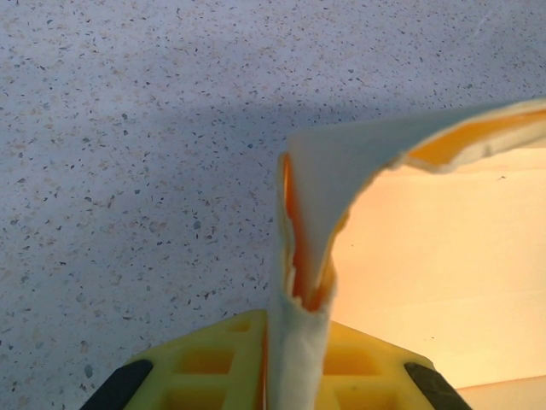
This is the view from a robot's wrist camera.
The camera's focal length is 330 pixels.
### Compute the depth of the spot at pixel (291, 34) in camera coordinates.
26.2 centimeters.

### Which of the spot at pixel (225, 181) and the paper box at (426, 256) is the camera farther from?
The spot at pixel (225, 181).

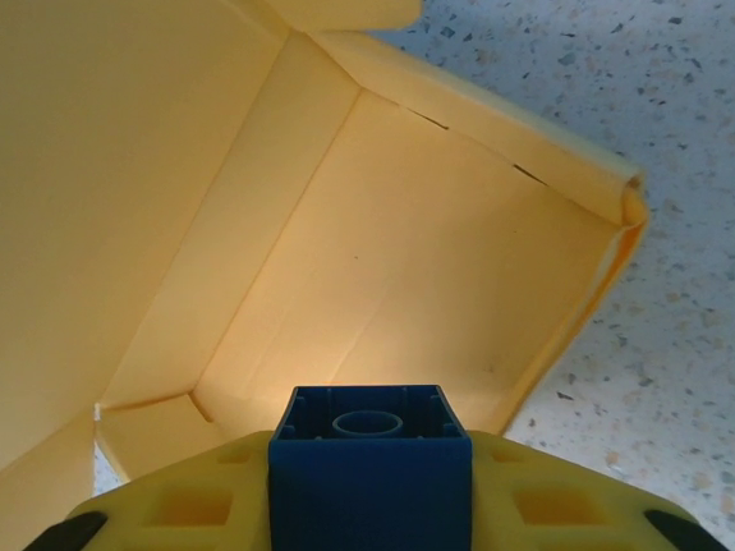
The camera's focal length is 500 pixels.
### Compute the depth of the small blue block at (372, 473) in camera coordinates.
7.1 centimeters.

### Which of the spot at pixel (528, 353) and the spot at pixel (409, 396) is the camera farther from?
The spot at pixel (528, 353).

